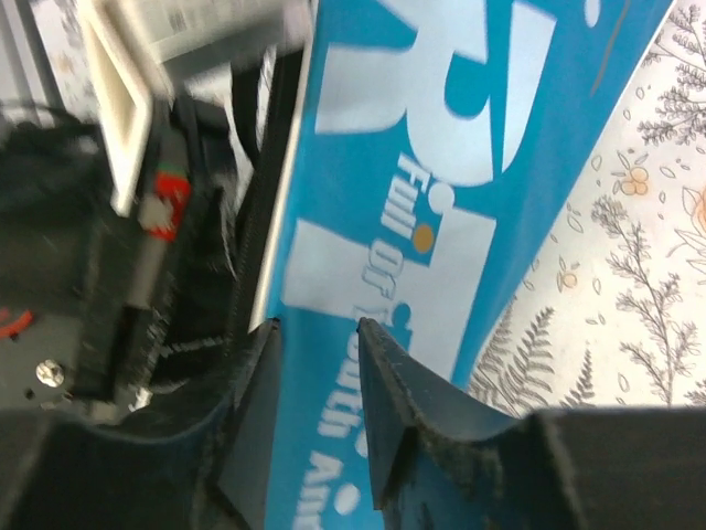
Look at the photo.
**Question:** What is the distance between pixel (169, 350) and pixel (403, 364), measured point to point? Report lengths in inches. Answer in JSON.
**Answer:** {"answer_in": 4.1}

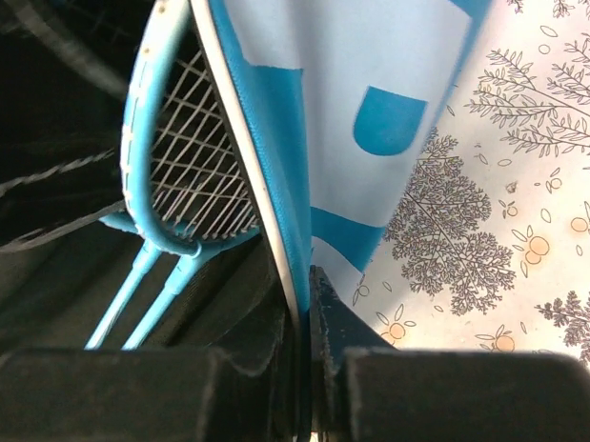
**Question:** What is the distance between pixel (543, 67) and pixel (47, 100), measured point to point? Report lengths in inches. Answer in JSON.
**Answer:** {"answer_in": 10.2}

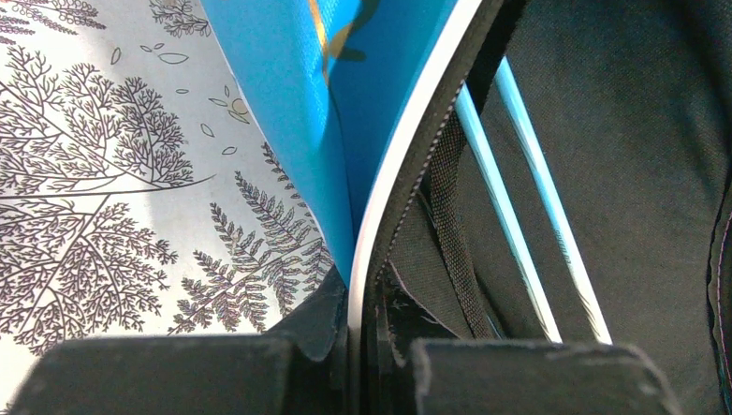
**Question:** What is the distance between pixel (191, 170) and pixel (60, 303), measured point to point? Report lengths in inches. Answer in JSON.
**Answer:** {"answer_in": 2.6}

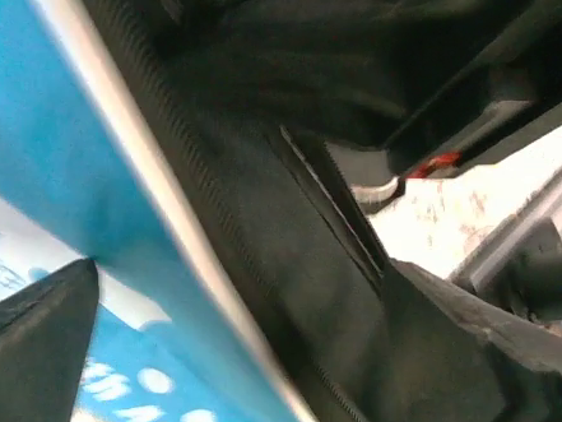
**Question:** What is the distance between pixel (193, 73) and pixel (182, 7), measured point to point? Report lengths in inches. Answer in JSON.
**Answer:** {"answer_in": 0.6}

